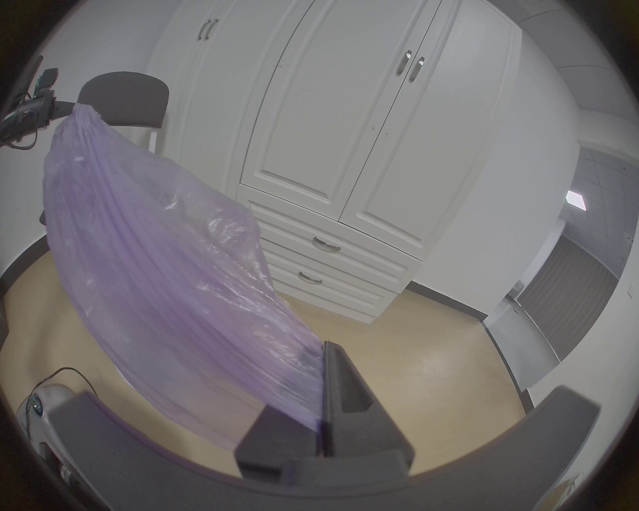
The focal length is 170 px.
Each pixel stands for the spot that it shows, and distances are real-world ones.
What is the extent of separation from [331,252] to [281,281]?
0.286 m

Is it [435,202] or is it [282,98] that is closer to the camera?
[282,98]

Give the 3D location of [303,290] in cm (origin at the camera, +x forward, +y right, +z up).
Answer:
(81.1, -7.6, -16.3)

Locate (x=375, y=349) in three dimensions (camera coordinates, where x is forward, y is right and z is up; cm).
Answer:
(75.8, 27.2, -45.2)

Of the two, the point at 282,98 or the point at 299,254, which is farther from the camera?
the point at 299,254

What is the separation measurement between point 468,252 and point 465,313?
0.791 metres

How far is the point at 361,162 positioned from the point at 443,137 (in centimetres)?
30.2

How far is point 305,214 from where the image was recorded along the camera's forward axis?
62.0cm

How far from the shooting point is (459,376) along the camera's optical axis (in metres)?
0.741

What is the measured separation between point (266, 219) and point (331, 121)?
0.417 metres

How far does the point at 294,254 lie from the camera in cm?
71.2

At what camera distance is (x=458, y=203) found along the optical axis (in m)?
0.521

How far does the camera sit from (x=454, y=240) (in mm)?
1132

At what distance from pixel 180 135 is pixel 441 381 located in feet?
5.671

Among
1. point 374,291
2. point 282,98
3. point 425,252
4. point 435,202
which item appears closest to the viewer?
point 282,98

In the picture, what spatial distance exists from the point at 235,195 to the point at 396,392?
105.5cm

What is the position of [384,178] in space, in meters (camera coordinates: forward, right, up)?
(0.530, 0.219, 0.259)

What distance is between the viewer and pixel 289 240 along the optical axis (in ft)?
2.231

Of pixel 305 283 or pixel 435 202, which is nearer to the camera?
pixel 435 202

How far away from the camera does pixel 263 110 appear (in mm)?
456

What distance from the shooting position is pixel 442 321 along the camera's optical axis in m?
1.191

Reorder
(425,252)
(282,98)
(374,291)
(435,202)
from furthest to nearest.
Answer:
(374,291)
(425,252)
(435,202)
(282,98)

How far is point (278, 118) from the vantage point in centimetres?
47.0
